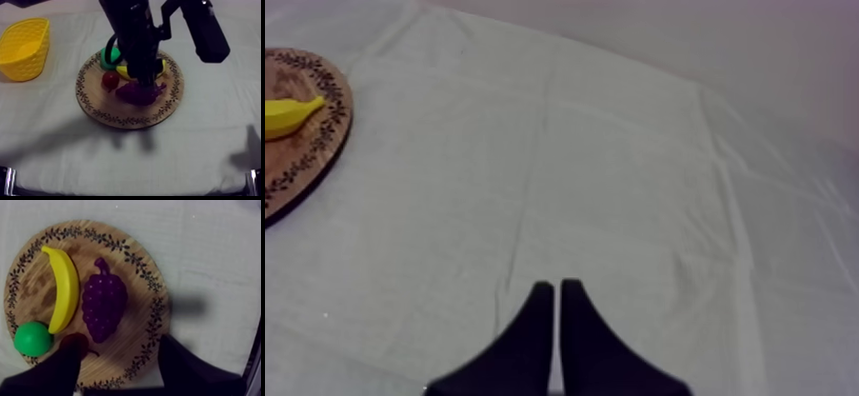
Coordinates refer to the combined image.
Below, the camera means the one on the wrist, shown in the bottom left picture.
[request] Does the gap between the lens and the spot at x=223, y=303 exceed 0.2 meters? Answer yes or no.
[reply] yes
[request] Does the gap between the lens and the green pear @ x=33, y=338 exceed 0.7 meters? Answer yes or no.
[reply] no
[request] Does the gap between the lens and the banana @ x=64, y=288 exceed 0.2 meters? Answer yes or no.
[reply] yes
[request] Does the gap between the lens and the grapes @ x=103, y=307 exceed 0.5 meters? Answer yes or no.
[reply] no
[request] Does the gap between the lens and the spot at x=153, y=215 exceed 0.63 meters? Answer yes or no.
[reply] no
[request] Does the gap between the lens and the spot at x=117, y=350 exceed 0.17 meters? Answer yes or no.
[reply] yes
